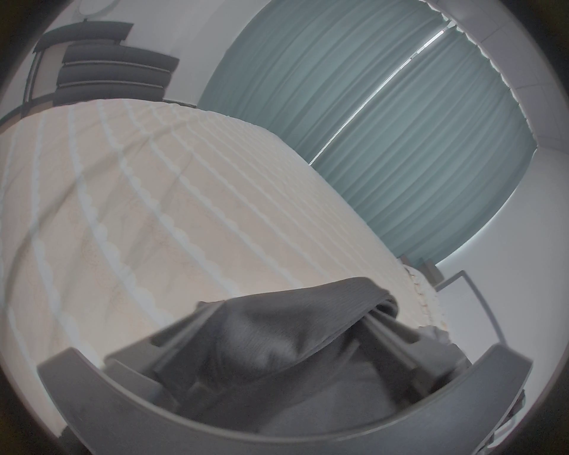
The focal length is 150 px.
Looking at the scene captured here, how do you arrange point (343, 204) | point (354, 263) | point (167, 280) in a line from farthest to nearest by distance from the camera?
1. point (343, 204)
2. point (354, 263)
3. point (167, 280)

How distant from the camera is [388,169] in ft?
3.664

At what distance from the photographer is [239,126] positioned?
635 millimetres

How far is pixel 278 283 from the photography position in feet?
0.709

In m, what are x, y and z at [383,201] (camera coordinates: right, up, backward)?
(0.897, 0.237, -1.237)

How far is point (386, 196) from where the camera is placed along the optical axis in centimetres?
120.9

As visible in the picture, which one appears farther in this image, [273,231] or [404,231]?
[404,231]

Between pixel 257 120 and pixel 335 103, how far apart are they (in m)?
0.775

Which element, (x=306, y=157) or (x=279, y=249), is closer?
(x=279, y=249)

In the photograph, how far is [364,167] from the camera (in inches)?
46.93

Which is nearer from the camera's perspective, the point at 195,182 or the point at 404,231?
the point at 195,182

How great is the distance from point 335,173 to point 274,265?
1.294 m

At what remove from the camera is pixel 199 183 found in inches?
9.43

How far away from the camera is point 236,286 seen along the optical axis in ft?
0.564

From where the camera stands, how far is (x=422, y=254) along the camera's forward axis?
4.205ft

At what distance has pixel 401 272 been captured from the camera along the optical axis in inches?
34.04

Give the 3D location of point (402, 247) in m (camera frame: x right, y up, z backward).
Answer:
(1.207, -0.202, -1.329)

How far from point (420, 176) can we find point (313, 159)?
3.214ft

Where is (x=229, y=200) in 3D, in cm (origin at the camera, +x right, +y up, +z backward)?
(-9.8, 4.9, -26.4)

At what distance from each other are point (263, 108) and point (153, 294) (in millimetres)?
1717

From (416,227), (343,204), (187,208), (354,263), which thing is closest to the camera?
(187,208)

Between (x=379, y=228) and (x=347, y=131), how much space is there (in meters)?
0.939

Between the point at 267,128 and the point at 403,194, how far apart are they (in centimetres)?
142.5
